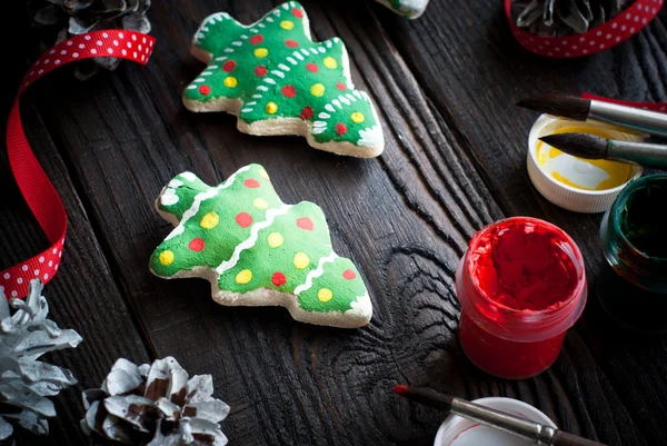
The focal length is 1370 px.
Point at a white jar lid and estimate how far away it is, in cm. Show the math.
Location: (575, 168)
Edge pixels: (528, 138), (617, 195)
Apparent size = √((617 − 528)² + (195 − 138)²) = 106 px
True size ≈ 3.1 cm
Distance = focal length × true size / apparent size = 1370 × 3.1 / 106 = 40.1 cm
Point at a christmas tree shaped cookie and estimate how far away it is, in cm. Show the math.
Location: (257, 249)
Edge pixels: (157, 200), (370, 305)
Apparent size = √((370 − 157)² + (305 − 200)²) = 237 px
True size ≈ 6.7 cm
Distance = focal length × true size / apparent size = 1370 × 6.7 / 237 = 38.7 cm
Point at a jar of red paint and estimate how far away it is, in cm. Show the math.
Location: (519, 296)
Edge pixels: (501, 377), (535, 218)
Apparent size = √((535 − 501)² + (377 − 218)²) = 163 px
True size ≈ 4.4 cm
Distance = focal length × true size / apparent size = 1370 × 4.4 / 163 = 37.0 cm
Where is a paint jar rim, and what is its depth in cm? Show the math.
Location: (519, 317)
Edge pixels: (457, 295), (586, 295)
Apparent size = 586 − 457 = 129 px
True size ≈ 3.4 cm
Distance = focal length × true size / apparent size = 1370 × 3.4 / 129 = 36.1 cm
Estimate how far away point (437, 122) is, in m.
0.42
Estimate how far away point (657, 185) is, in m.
0.37
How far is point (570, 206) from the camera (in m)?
0.40
